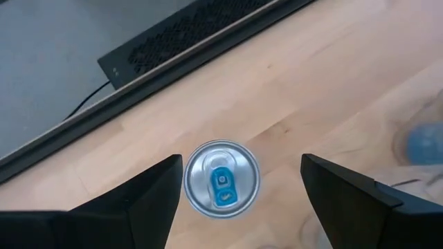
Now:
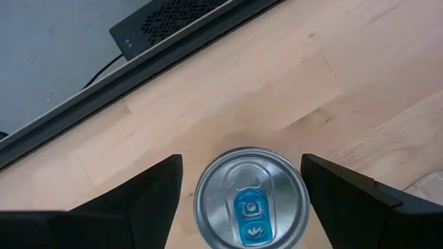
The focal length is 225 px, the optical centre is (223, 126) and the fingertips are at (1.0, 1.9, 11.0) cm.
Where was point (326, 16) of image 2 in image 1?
[280, 52]
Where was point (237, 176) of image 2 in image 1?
[212, 159]
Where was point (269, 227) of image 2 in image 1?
[235, 193]
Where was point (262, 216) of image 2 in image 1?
[230, 186]
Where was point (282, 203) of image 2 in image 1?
[243, 176]
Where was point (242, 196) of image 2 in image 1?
[216, 172]
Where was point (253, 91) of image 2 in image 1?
[227, 109]
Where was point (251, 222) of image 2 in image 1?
[223, 190]
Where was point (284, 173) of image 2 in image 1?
[244, 157]
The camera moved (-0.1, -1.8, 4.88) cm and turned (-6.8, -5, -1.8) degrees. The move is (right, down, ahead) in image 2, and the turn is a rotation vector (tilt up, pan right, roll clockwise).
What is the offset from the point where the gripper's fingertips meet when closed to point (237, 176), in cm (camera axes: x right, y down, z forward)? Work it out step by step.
In image 1: (212, 159)
Lens distortion: small
With the camera's turn undone = (212, 159) rotated by (6.8, 5, 1.8) degrees = (231, 132)
Parallax in y = 132 - 176 = -44 px
Pixels from centre = 132 - 126 = 6 px
Depth = (focal length * move down - pixels from centre * move ahead) / parallax = (225 * (-1.8) - 6 * 4.88) / (-44) = (-405 - 29.28) / (-44) = -434.28 / (-44) = 9.9 cm
Right of the camera = (x - centre x) * depth / focal length = (237 - 223) * 9.9 / 225 = 0.6 cm
Down from the camera = (y - centre y) * depth / focal length = (176 - 126) * 9.9 / 225 = 2.2 cm
From the fingertips = (right, down, depth) - fingertips = (0.6, 2.2, 9.9) - (1.0, 1.9, 11.0) = (-0.4, 0.3, -1.1) cm
Between the fingers? yes
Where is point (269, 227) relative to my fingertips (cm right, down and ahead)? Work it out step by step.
In image 1: (235, 193)
Lens distortion: small
With the camera's turn undone = (235, 193) rotated by (6.8, 5, 1.8) degrees = (253, 166)
Parallax in y = 166 - 227 = -61 px
Pixels from centre = 166 - 126 = 40 px
Depth = (focal length * move down - pixels from centre * move ahead) / parallax = (225 * (-1.8) - 40 * 4.88) / (-61) = (-405 - 195.2) / (-61) = -600.2 / (-61) = 9.8 cm
Right of the camera = (x - centre x) * depth / focal length = (269 - 223) * 9.8 / 225 = 2.0 cm
Down from the camera = (y - centre y) * depth / focal length = (227 - 126) * 9.8 / 225 = 4.4 cm
From the fingertips = (right, down, depth) - fingertips = (2.0, 4.4, 9.8) - (1.0, 1.9, 11.0) = (1.0, 2.5, -1.2) cm
Between the fingers? no
